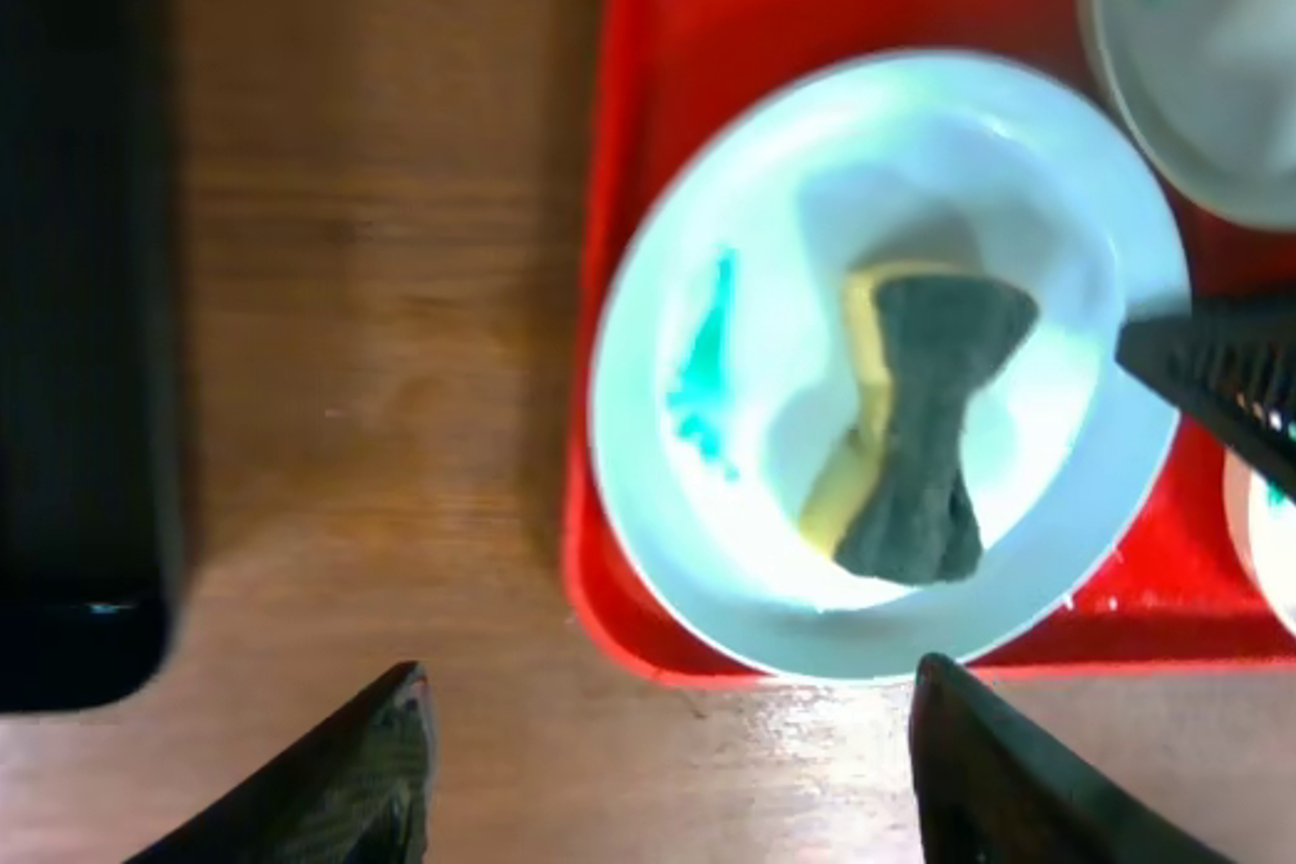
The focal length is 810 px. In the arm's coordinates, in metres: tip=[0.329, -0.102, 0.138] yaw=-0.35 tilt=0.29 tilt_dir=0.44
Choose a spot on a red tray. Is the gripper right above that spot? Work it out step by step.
Red tray: pixel (716, 33)
Where the gripper would land: (571, 423)
Error right in the image: about 0.041 m
Error up in the image: about 0.103 m
Image right, in the arm's axes = (cos(yaw), sin(yaw)) = (cos(-0.35), sin(-0.35)) = (0.939, -0.343)
Image up, in the arm's axes = (-sin(yaw), cos(yaw)) = (0.343, 0.939)
Move = error right * image right + error up * image up = 0.041 * (0.939, -0.343) + 0.103 * (0.343, 0.939) = (0.074, 0.083) m
New position = tip + move = (0.329, -0.102) + (0.074, 0.083) = (0.403, -0.019) m
Distance to move = sqrt(0.074^2 + 0.083^2) = 0.111 m
Lined up (within 0.02 m)? 0.111 >= 0.02, so no
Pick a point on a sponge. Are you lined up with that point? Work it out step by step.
Sponge: pixel (937, 319)
Where the gripper would land: (571, 423)
Error right in the image: about 0.095 m
Error up in the image: about 0.031 m
Image right, in the arm's axes = (cos(yaw), sin(yaw)) = (cos(-0.35), sin(-0.35)) = (0.939, -0.343)
Image up, in the arm's axes = (-sin(yaw), cos(yaw)) = (0.343, 0.939)
Move = error right * image right + error up * image up = 0.095 * (0.939, -0.343) + 0.031 * (0.343, 0.939) = (0.100, -0.003) m
New position = tip + move = (0.329, -0.102) + (0.100, -0.003) = (0.429, -0.105) m
Distance to move = sqrt(0.100^2 + (-0.003)^2) = 0.100 m
Lined up (within 0.02 m)? 0.100 >= 0.02, so no
